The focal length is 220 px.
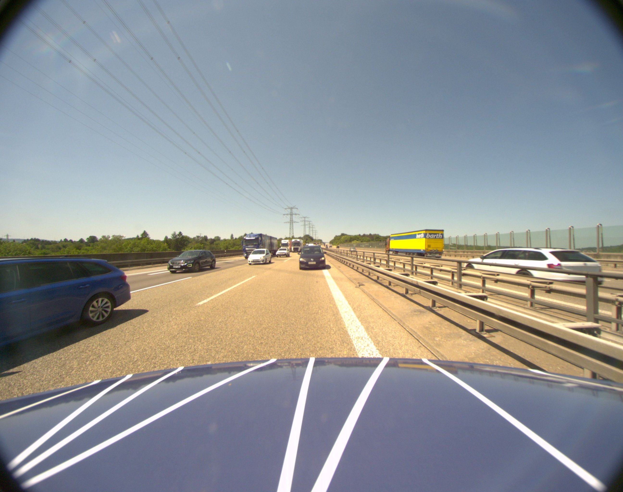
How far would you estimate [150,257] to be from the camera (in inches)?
877

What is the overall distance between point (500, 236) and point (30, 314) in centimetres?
3806

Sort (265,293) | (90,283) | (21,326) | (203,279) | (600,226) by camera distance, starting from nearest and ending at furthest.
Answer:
(21,326), (90,283), (265,293), (203,279), (600,226)

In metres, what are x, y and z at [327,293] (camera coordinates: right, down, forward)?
(0.52, 1.55, 7.49)

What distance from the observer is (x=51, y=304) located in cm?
375

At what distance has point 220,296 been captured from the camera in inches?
304

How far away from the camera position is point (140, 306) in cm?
659

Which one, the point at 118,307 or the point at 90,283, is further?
the point at 118,307

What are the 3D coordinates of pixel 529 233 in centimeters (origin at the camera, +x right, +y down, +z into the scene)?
(2401, -166, 2424)

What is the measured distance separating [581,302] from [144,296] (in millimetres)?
11729

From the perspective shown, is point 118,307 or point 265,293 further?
point 265,293

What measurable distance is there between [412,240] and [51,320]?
35909 millimetres

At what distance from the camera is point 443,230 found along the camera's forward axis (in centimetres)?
2716

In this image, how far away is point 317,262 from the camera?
14.0 meters

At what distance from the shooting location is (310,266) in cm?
1381

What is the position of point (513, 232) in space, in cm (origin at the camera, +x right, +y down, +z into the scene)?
(2405, -194, 2628)

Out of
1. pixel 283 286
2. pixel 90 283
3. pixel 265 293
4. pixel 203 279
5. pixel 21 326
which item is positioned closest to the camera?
pixel 21 326

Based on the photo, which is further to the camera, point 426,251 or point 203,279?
point 426,251

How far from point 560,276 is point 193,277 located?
52.8 feet

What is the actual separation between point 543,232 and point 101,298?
112 ft

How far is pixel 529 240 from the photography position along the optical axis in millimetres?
24190

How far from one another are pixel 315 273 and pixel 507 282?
8799mm

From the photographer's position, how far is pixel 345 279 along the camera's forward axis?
34.7 ft
